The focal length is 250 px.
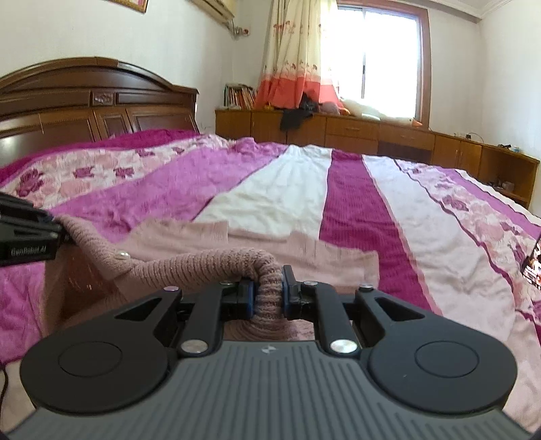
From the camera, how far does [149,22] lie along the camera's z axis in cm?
129.5

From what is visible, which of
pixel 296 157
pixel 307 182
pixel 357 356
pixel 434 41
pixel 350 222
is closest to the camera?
pixel 357 356

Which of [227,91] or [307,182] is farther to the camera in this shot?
[227,91]

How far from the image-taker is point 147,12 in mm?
1229

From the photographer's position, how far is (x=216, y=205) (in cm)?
64.1

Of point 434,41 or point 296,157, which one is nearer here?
point 296,157

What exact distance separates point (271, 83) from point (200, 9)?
45.06 inches

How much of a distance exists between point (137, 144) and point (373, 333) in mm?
1301

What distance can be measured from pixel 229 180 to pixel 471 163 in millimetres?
2315

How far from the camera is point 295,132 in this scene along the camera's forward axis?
2.45 m

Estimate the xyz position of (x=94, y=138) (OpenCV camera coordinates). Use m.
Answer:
(-0.895, -0.368, 1.026)

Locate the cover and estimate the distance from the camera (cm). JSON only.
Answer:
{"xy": [277, 200], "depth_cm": 69.7}

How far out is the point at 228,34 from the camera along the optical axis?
2460 millimetres

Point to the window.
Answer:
(375, 58)

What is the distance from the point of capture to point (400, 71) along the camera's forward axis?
7.815 ft

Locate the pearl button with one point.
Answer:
(122, 255)

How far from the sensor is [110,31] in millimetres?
1011

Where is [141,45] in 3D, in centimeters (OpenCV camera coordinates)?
(-89.1, -115.1, 131.5)

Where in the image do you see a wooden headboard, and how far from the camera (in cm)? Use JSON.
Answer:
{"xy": [85, 102], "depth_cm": 100.7}

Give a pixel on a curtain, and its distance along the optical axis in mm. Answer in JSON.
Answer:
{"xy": [291, 54], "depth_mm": 2376}

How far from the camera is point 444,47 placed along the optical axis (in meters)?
1.99

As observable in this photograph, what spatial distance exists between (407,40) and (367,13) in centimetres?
59.2
